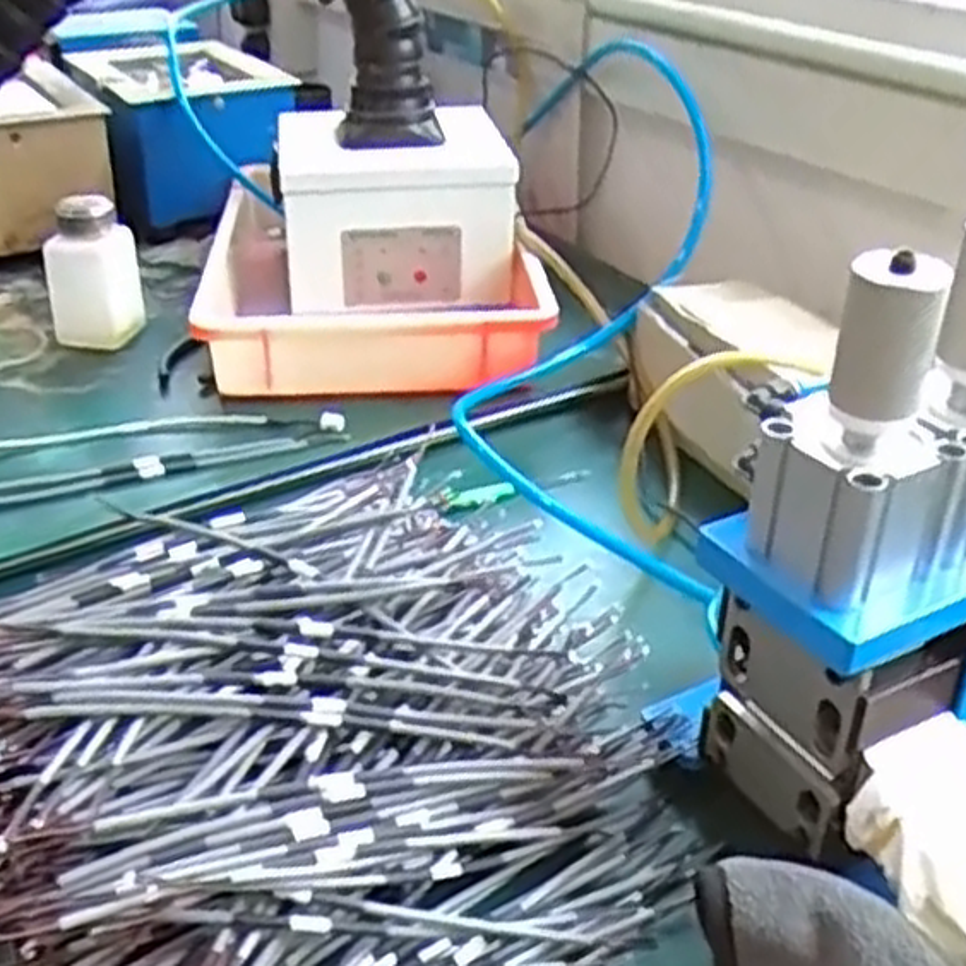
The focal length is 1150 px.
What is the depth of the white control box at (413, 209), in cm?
93.7
